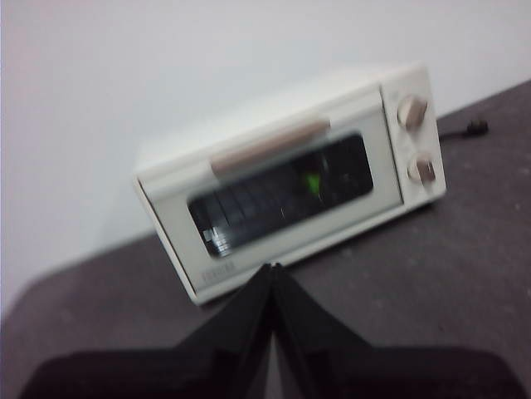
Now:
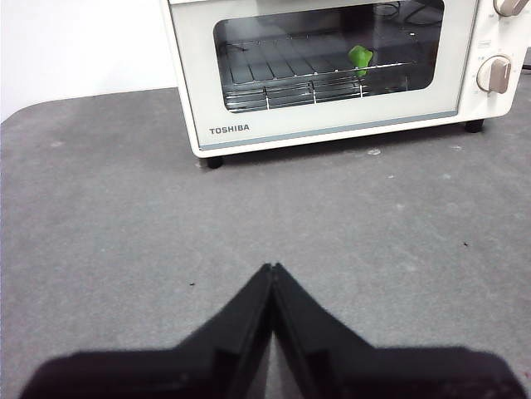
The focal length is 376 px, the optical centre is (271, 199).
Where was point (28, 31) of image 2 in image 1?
[25, 218]
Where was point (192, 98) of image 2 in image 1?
[181, 255]
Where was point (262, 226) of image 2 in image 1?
hidden
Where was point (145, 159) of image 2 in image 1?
[150, 311]
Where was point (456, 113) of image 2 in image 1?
[403, 202]
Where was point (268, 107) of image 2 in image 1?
[246, 241]
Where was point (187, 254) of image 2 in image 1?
out of view
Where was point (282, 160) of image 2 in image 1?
hidden
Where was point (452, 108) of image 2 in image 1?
[398, 199]
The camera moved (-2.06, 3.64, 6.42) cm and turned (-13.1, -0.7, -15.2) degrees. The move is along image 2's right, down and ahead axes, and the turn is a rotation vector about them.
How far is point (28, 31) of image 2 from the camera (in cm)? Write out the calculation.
Match in image 1: (25, 218)
Lens distortion: small
Without the rotation = (25, 218) rotated by (13.1, 0.7, 15.2) degrees = (38, 65)
Shift in y = 65 - 31 = 34 px
Pixels from centre = 65 - 199 = -134 px
Depth = (focal length * move down - pixels from centre * move ahead) / shift = (376 * 3.64 - (-134) * 6.42) / 34 = (1368.64 - (-860.28)) / 34 = 2228.92 / 34 = 65.6 cm
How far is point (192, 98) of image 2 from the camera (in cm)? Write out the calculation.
Match in image 1: (181, 255)
Lens distortion: small
Without the rotation = (181, 255) rotated by (13.1, 0.7, 15.2) degrees = (186, 145)
Shift in y = 145 - 98 = 47 px
Pixels from centre = 145 - 199 = -54 px
Depth = (focal length * move down - pixels from centre * move ahead) / shift = (376 * 3.64 - (-54) * 6.42) / 47 = (1368.64 - (-346.68)) / 47 = 1715.32 / 47 = 36.5 cm
